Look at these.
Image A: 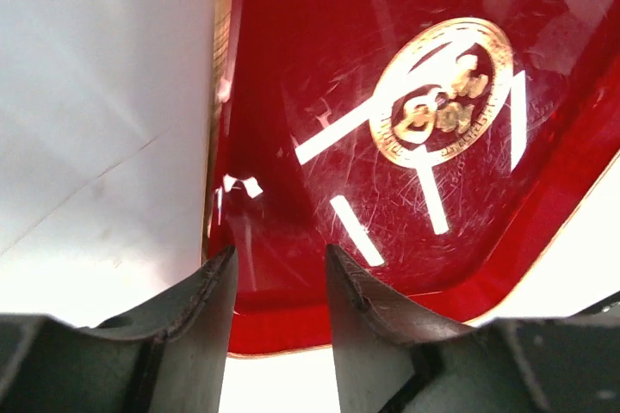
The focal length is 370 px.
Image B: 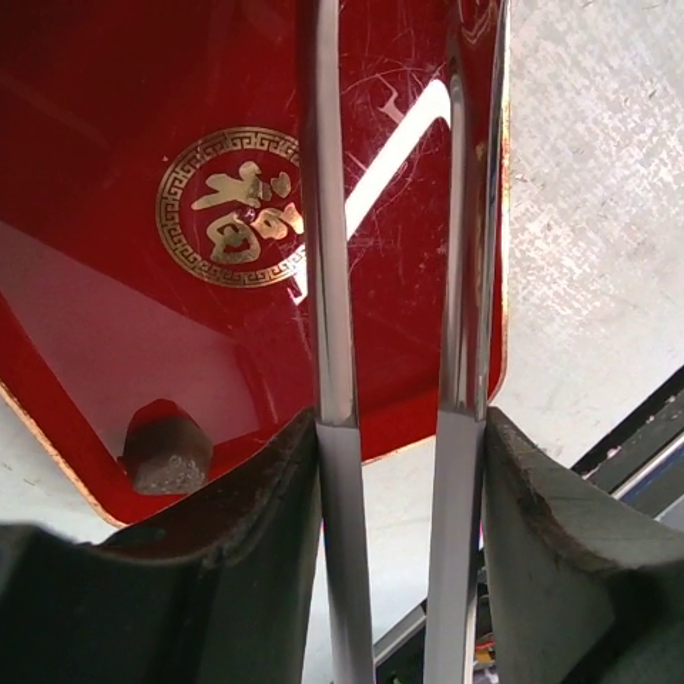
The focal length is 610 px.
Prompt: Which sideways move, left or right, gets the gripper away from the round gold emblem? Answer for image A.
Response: left

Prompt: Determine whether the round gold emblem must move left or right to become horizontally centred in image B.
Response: right

